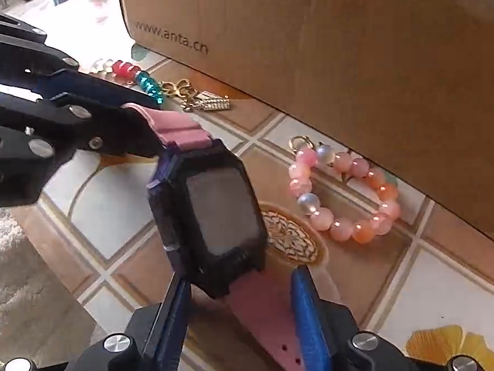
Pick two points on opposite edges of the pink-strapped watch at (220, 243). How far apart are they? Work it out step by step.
Actual size ~ 4.3 cm
Opposite edges: (170, 262), (265, 227)
Size in the image = sqrt((265 - 170)**2 + (262 - 227)**2) = 101 px
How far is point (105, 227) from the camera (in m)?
0.168
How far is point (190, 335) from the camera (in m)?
0.137
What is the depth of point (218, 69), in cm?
22.4
